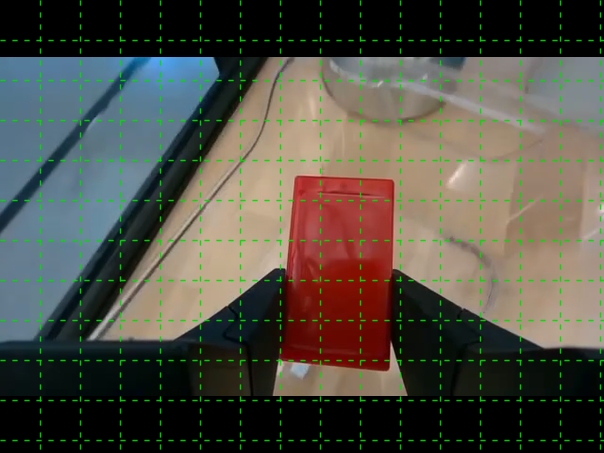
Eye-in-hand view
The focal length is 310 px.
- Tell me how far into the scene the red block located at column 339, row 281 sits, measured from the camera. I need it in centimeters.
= 9.7
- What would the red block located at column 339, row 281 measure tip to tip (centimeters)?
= 6.2
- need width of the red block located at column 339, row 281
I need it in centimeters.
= 3.4
